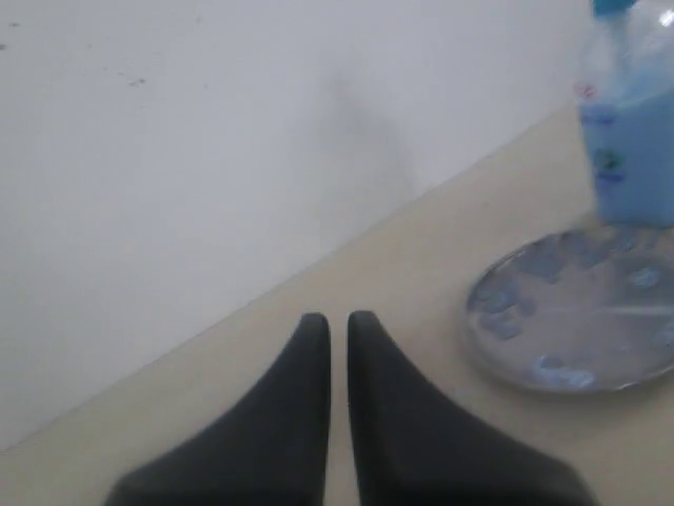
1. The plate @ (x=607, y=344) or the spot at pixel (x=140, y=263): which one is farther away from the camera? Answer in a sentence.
Between the plate @ (x=607, y=344) and the spot at pixel (x=140, y=263), the one lying at greater depth is the spot at pixel (x=140, y=263).
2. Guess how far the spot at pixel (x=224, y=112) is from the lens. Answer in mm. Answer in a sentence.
In this image, the depth of the spot at pixel (x=224, y=112) is roughly 632mm.
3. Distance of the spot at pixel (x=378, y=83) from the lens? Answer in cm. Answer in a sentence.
In this image, the depth of the spot at pixel (x=378, y=83) is roughly 68.7cm.
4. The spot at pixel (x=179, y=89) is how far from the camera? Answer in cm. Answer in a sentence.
The distance between the lens and the spot at pixel (x=179, y=89) is 60.4cm.
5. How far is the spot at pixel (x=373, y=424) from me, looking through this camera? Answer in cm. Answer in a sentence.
Along the camera's viewing axis, the spot at pixel (x=373, y=424) is 6.9cm out.
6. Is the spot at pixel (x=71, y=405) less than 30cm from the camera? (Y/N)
N
